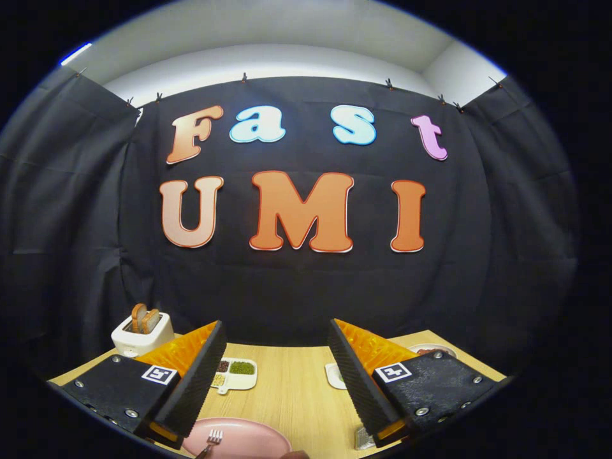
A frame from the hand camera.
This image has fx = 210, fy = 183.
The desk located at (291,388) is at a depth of 37.4 cm.
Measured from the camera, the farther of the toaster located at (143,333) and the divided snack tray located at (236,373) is the divided snack tray.
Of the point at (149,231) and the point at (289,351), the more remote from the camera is the point at (149,231).
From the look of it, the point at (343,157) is 73.1 cm from the camera.
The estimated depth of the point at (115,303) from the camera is 63.7 cm.
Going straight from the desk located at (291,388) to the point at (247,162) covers 85.3 cm.
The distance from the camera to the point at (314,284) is 71.9 cm.
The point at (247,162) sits 73.6 cm from the camera.
